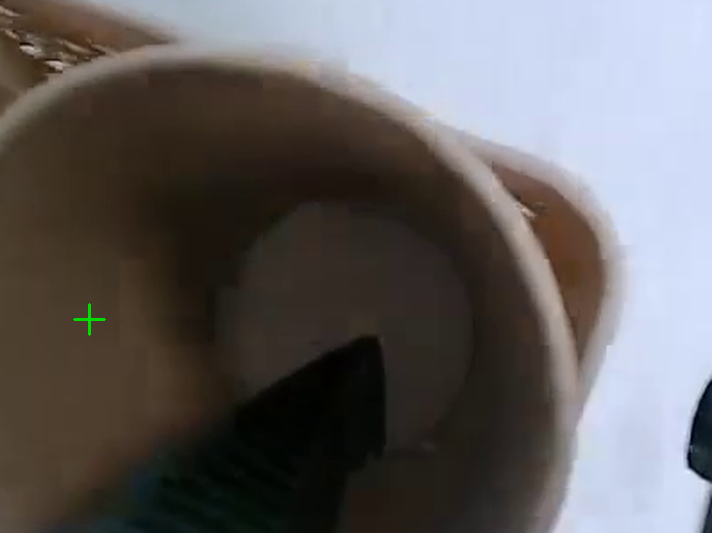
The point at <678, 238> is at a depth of 25.3 centimetres.
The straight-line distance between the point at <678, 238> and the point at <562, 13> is 8.1 centimetres.
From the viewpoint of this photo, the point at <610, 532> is 26.4 centimetres away.
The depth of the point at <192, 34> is 25.8 centimetres.
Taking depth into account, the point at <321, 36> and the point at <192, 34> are 4.1 centimetres apart.
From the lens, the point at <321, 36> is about 25.5 centimetres away.
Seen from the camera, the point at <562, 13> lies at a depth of 24.9 centimetres.
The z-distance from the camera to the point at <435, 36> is 25.2 centimetres.
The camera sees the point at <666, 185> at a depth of 25.1 centimetres.
